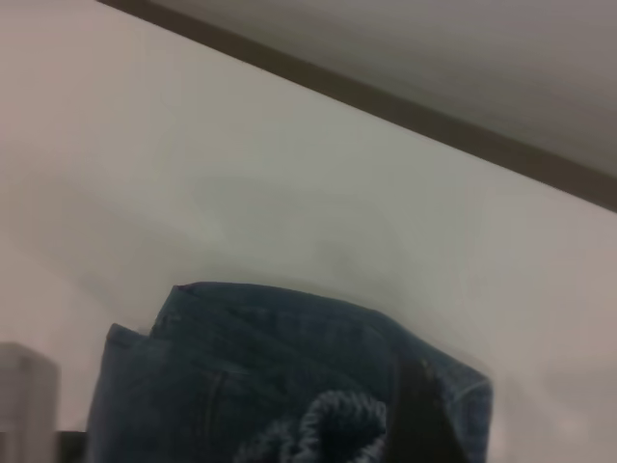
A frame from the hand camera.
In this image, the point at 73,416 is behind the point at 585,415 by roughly 9 cm.
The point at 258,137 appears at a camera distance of 49 cm.
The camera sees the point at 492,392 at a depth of 39 cm.
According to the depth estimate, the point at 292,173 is 47 cm from the camera.
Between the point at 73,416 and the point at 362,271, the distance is 25 cm.
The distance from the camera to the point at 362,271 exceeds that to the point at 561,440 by 7 cm.
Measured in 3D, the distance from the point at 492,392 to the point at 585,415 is 6 cm.
